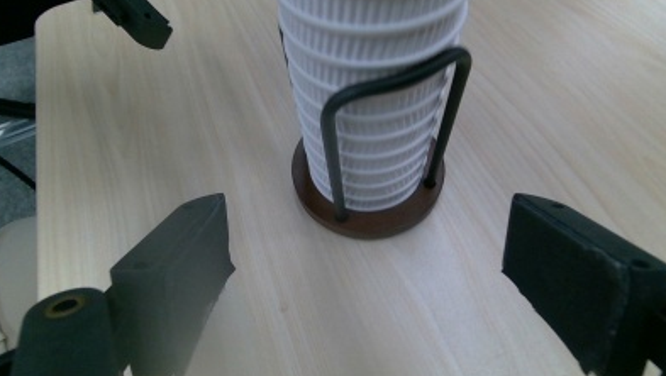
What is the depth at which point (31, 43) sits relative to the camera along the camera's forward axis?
4.765ft

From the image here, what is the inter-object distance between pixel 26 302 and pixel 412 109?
348 millimetres

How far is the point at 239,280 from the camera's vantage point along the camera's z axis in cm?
23.8

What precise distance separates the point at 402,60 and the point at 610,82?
25.2cm

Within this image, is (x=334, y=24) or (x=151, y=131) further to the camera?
(x=151, y=131)

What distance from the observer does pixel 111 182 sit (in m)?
0.286

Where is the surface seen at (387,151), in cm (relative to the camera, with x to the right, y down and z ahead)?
(2.7, -1.8, 18.6)

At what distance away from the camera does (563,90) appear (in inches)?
11.52

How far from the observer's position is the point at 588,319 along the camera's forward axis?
7.2 cm

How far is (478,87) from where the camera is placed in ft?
0.988

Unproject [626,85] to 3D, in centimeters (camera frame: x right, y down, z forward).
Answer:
(23.2, -8.1, 29.0)

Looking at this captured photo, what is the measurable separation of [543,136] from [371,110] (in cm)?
18.0

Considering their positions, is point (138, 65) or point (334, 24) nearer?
point (334, 24)

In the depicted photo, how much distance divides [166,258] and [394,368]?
17.7 centimetres

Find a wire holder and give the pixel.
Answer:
[395, 132]

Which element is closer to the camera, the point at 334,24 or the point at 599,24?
the point at 334,24

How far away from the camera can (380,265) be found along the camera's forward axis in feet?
0.774

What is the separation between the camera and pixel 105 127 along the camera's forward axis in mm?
314
